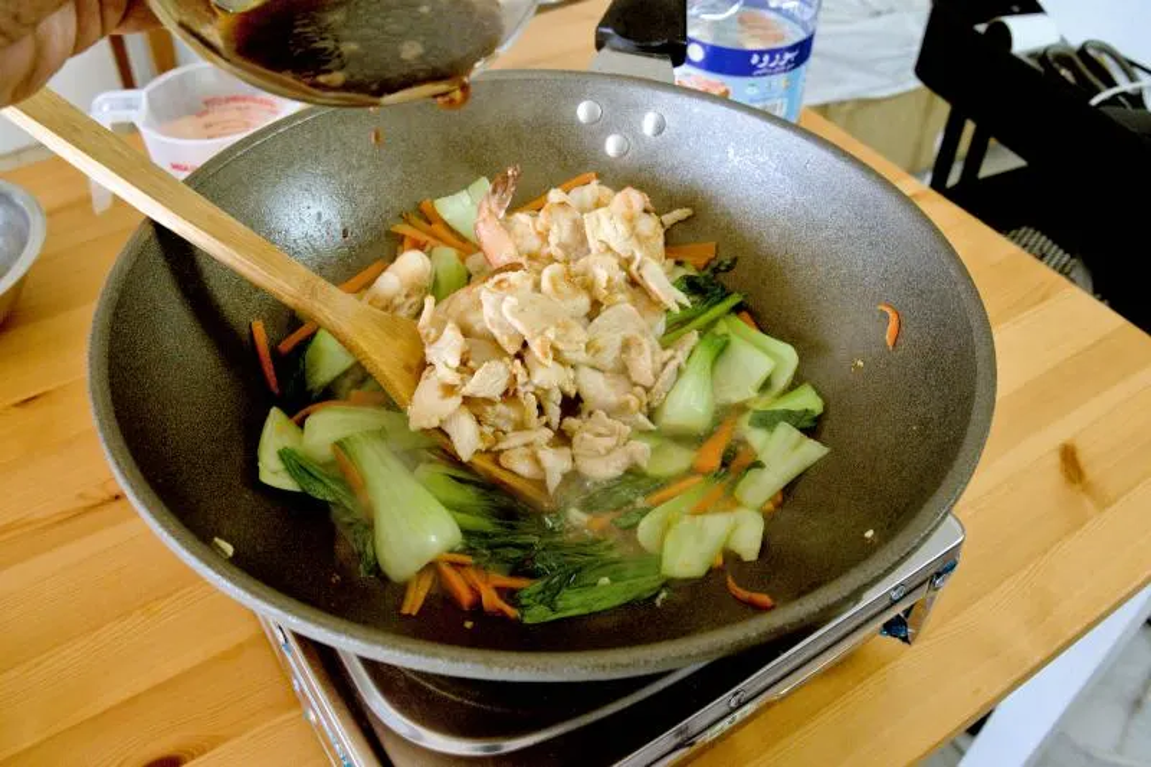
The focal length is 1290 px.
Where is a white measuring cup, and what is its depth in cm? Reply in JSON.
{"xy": [187, 117], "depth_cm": 68.5}
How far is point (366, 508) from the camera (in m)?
0.489
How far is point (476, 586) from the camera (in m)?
0.474
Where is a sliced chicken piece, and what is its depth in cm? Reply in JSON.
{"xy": [543, 324], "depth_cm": 51.2}
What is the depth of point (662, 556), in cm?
48.5
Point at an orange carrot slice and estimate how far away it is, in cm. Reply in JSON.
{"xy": [564, 187], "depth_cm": 60.2}
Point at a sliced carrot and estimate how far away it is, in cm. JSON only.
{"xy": [344, 287], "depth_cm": 57.6}
